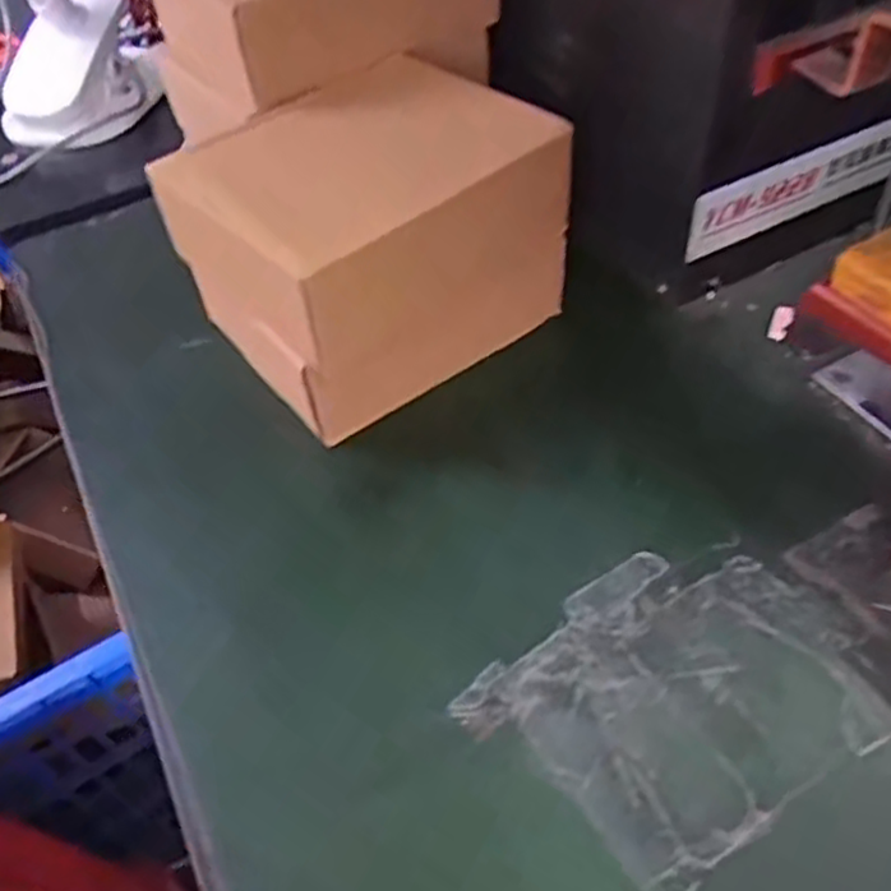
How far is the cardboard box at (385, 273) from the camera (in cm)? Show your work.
Endpoints: (205, 311), (572, 128)
Actual size ≈ 21.5 cm
Size in pixels = √((572 - 205)² + (311 - 128)²) = 410 px
Focal length ≈ 830 px
Distance from the camera = focal length · actual size / size in pixels = 830 · 21.5 / 410 = 43.5 cm
